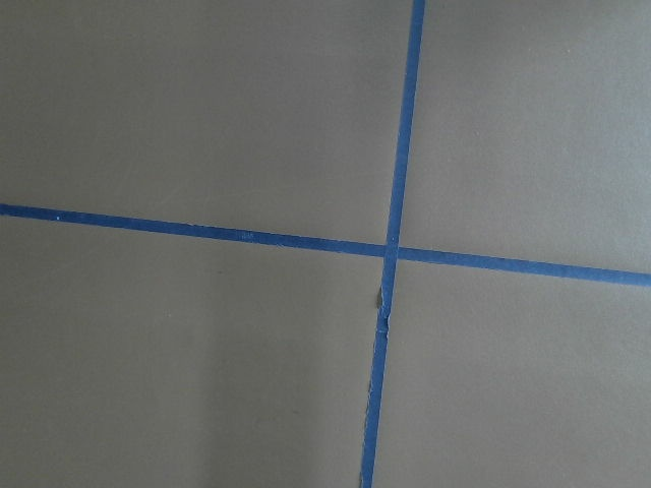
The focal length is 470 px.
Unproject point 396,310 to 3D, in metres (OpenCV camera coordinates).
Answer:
(0.057, 0.056, 0.384)

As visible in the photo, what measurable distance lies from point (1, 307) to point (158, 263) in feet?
0.474

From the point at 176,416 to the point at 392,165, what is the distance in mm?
275

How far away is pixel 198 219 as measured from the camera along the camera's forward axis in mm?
399

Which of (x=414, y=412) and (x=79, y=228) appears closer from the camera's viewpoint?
(x=414, y=412)

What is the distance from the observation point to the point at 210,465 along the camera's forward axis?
1.272ft

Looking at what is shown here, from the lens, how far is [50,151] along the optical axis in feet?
1.348

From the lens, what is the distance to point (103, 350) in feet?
1.308

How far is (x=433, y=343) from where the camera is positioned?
1.249 ft

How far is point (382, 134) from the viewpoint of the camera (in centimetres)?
39.2

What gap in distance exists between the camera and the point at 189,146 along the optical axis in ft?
1.320

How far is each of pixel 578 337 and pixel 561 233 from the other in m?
0.084

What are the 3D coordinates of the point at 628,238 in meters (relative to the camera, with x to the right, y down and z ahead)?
(0.241, -0.003, 0.375)

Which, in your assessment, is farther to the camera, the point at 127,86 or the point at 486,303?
the point at 127,86

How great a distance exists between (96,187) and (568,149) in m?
0.397

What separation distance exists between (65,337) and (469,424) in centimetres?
34.4

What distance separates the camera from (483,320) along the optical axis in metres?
0.379

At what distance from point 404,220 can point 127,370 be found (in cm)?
26.4

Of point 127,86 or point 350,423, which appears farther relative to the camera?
point 127,86

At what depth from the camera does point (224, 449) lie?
388 mm

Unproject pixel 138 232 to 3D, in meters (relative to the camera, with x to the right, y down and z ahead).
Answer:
(-0.160, -0.009, 0.402)
